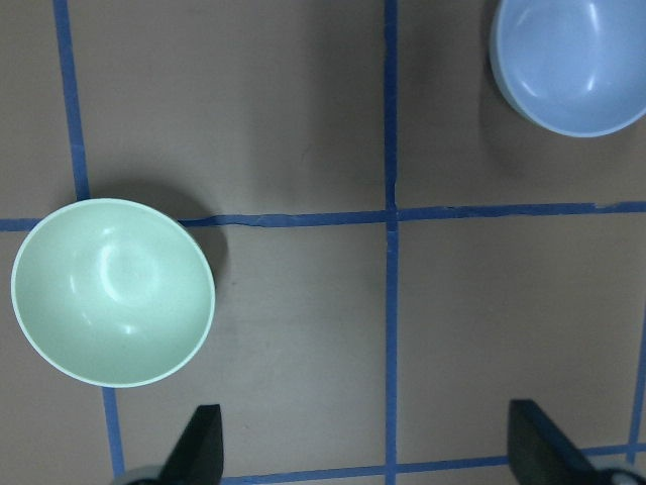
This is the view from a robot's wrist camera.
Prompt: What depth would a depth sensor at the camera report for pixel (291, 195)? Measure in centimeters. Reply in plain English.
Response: The range from the camera to pixel (291, 195) is 37.6 cm.

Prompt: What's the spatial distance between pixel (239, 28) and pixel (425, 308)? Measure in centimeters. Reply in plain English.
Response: The actual distance between pixel (239, 28) and pixel (425, 308) is close to 27.0 cm.

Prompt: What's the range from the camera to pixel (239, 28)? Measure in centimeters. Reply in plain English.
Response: The camera's distance to pixel (239, 28) comes out to 34.7 cm.

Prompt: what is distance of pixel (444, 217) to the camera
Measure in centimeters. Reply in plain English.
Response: Pixel (444, 217) is at a depth of 39.2 cm.

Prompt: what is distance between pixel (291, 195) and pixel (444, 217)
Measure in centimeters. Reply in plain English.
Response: The Euclidean distance from pixel (291, 195) to pixel (444, 217) measures 12.9 cm.

